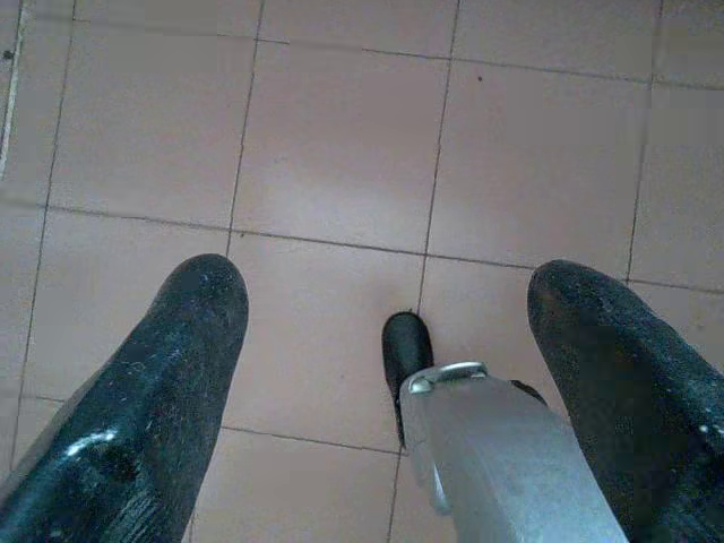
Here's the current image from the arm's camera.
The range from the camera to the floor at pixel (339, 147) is 26 in.
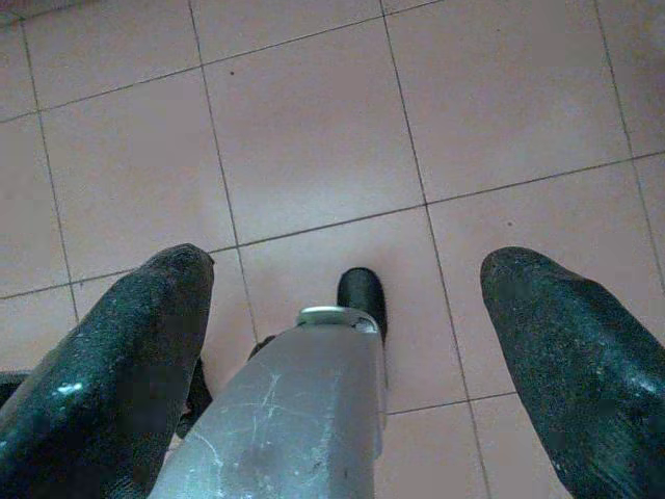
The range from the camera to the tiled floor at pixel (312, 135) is 25 in.
